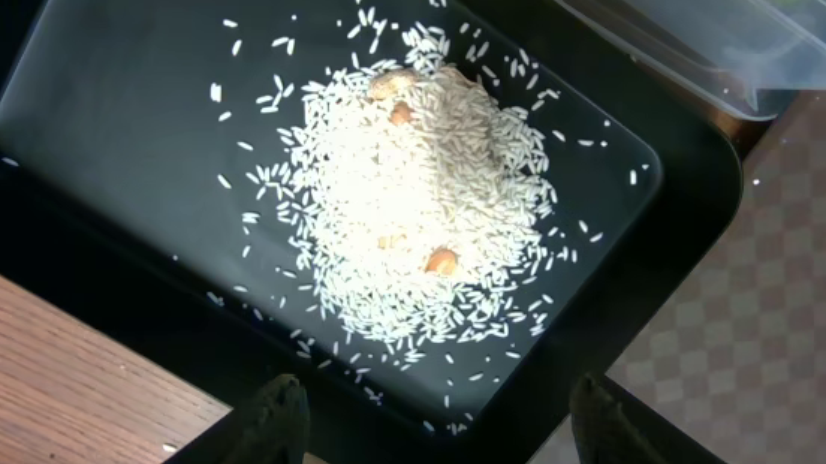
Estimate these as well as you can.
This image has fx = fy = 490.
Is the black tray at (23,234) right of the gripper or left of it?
left
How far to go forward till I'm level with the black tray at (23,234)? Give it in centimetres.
10.1
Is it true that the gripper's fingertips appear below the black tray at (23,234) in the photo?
yes
